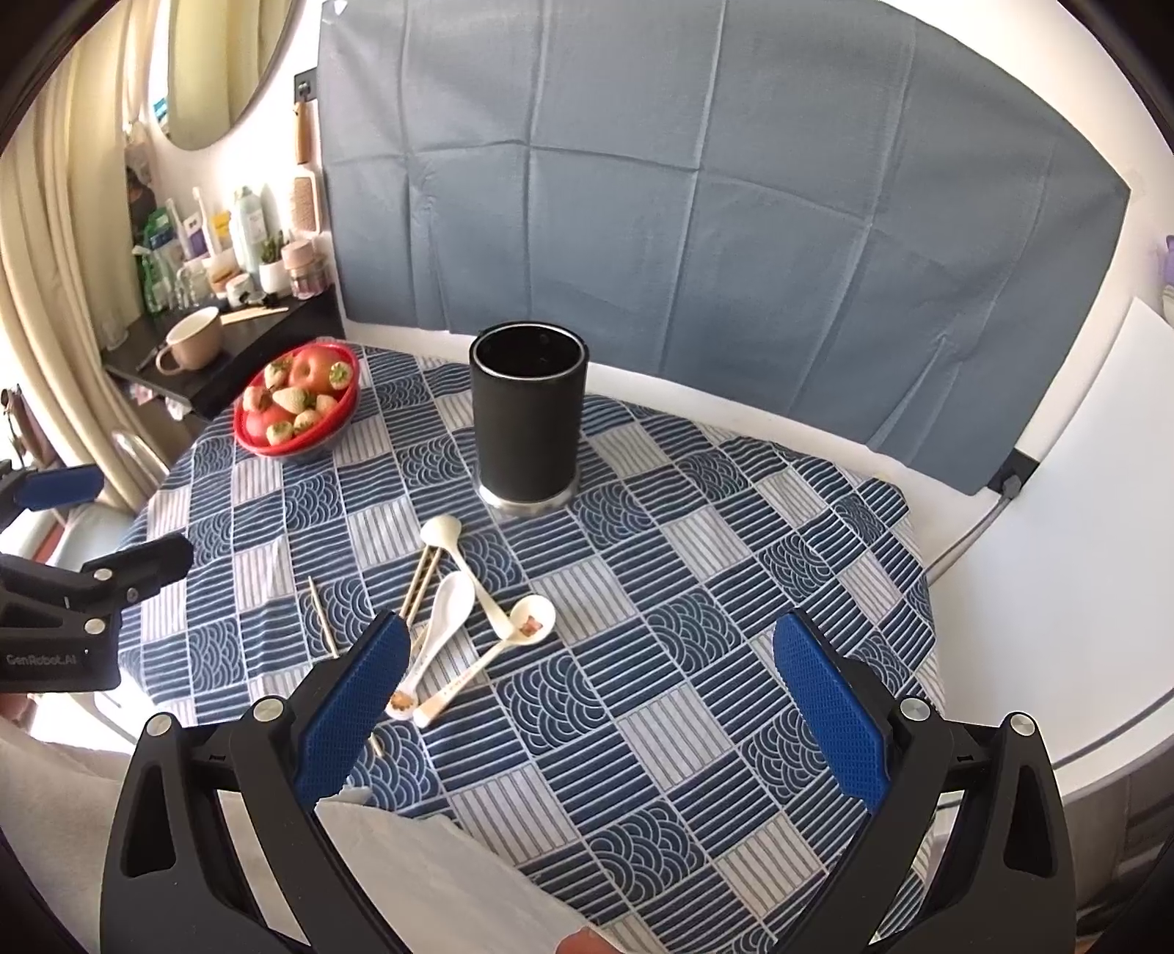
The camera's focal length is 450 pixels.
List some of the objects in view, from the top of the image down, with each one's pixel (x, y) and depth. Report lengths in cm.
clear plastic bottle: [249, 230]; 55.5 cm
potted plant: [274, 277]; 59.7 cm
red apple: [310, 369]; 44.8 cm
strawberry: [340, 373]; 44.7 cm
strawberry: [276, 373]; 43.1 cm
black cylindrical container: [528, 378]; 45.9 cm
strawberry: [255, 398]; 40.4 cm
strawberry: [294, 401]; 41.8 cm
red apple: [256, 423]; 41.5 cm
strawberry: [278, 433]; 40.6 cm
red fruit bowl: [324, 434]; 43.7 cm
white spoon: [442, 532]; 41.9 cm
white spoon: [453, 601]; 37.0 cm
white spoon: [532, 619]; 38.1 cm

